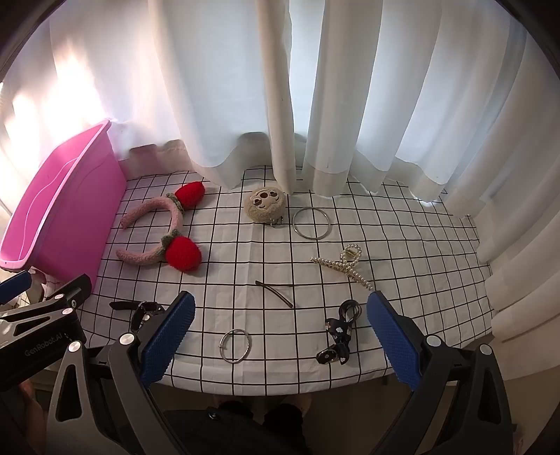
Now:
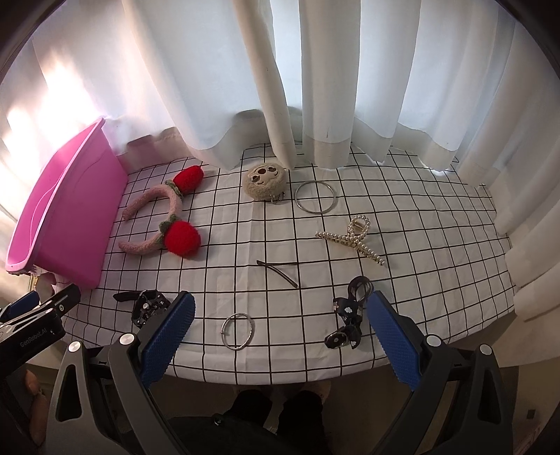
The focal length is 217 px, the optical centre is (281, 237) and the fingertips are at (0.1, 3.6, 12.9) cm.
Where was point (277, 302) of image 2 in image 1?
[273, 320]
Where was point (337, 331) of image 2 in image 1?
[328, 349]
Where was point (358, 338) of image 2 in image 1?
[347, 355]
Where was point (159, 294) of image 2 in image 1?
[159, 306]
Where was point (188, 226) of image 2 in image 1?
[190, 242]
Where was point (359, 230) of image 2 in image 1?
[351, 257]
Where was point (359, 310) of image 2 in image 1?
[348, 330]
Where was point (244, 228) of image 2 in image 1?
[243, 248]
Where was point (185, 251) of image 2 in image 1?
[186, 266]
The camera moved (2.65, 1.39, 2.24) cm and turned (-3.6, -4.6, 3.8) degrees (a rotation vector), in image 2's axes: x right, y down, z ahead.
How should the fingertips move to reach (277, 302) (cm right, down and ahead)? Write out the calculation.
Match in image 1: (273, 320)
Lens distortion: small
Corrected for the turn = (273, 320) rotated by (3.6, 4.6, -3.8) degrees = (295, 305)
Shift in x = 295 - 277 = 18 px
Pixels from centre = 295 - 281 = 14 px
Depth = (focal length · move right - pixels from centre · move ahead) / shift = (217 · 2.65 - 14 · 2.24) / 18 = (575.05 - 31.36) / 18 = 543.69 / 18 = 30.2 cm
Right of the camera ≈ -0.5 cm
Down from the camera ≈ 9.4 cm
From the fingertips = (right, down, depth) - fingertips = (-0.5, 9.4, 30.2) - (0.1, 3.6, 12.9) = (-0.6, 5.8, 17.3) cm
If I closed now, would that point be between the fingertips? no
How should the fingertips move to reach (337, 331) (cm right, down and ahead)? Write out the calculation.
Match in image 1: (328, 349)
Lens distortion: too large to triangulate
Depth by eye ≈ 25.0 cm
Right of the camera ≈ 7.2 cm
Down from the camera ≈ 12.0 cm
From the fingertips = (right, down, depth) - fingertips = (7.2, 12.0, 25.0) - (0.1, 3.6, 12.9) = (7.1, 8.4, 12.1) cm
If I closed now, would that point be between the fingertips? no
